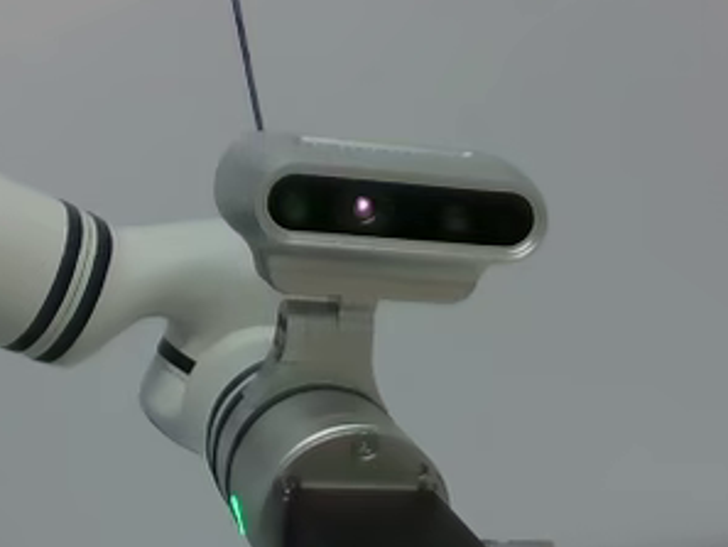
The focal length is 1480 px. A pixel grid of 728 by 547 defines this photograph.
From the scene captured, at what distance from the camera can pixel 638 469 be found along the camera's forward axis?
90.9cm

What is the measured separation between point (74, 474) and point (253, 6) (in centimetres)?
29.5

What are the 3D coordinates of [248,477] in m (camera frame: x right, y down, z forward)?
(-0.035, 0.063, 0.452)

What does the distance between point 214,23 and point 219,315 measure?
1.216 ft

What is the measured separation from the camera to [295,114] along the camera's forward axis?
2.904 feet

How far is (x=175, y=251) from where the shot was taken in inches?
21.28

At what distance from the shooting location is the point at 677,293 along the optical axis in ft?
2.972

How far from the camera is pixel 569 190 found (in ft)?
2.946

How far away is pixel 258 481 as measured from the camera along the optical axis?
1.462ft

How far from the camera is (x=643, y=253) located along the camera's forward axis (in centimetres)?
90.3

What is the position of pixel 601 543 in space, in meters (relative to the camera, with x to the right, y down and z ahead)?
(0.147, 0.167, 0.909)

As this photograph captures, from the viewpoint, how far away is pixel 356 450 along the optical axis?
1.440ft

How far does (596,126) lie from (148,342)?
11.67 inches

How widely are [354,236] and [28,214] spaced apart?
14.7 centimetres

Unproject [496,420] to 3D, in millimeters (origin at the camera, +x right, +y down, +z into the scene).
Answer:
(81, 90, 901)

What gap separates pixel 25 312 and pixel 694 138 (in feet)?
1.684

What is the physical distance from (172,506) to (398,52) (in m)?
0.301

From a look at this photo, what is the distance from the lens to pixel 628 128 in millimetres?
899
